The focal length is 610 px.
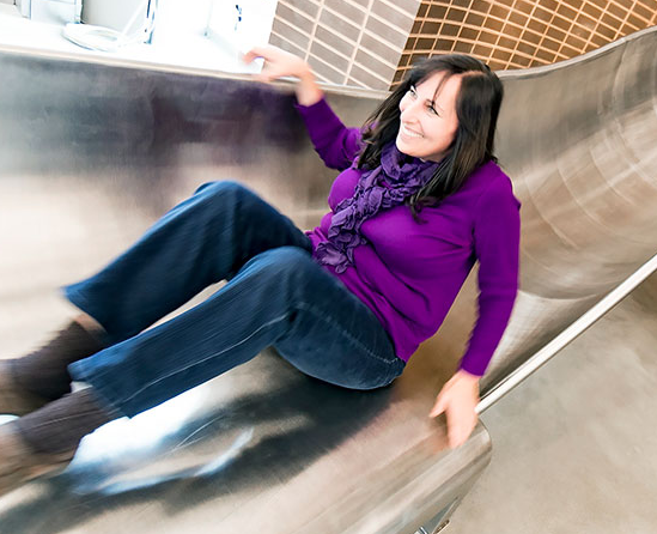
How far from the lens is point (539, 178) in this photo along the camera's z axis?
8.47ft

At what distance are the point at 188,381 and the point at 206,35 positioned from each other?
11.0 feet

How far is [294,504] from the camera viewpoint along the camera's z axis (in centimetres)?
112

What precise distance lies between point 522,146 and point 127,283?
73.4 inches

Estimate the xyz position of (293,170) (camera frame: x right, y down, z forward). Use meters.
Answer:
(-0.11, -0.30, 1.87)

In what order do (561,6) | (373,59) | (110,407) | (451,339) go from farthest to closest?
1. (561,6)
2. (373,59)
3. (451,339)
4. (110,407)

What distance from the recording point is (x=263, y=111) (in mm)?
1729

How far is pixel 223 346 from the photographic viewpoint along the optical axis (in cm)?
105

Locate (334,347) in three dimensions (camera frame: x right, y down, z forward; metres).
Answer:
(0.01, 0.15, 1.20)

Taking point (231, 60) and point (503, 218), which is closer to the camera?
point (503, 218)

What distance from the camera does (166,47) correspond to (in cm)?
382

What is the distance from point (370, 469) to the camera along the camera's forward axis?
1229 mm

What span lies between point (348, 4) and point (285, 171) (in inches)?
35.6

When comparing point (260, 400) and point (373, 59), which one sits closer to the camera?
point (260, 400)

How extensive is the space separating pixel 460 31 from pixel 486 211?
1630mm

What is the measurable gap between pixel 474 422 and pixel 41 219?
1074 mm

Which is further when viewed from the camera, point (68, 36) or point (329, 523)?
point (68, 36)

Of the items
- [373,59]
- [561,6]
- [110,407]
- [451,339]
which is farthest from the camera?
[561,6]

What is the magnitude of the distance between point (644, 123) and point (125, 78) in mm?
2692

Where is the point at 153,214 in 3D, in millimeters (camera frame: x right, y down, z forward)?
(-463, -139, 1616)

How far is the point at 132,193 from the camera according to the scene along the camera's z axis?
1583 mm

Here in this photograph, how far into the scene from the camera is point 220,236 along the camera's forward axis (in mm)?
1194

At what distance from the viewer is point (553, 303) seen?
6.45 feet
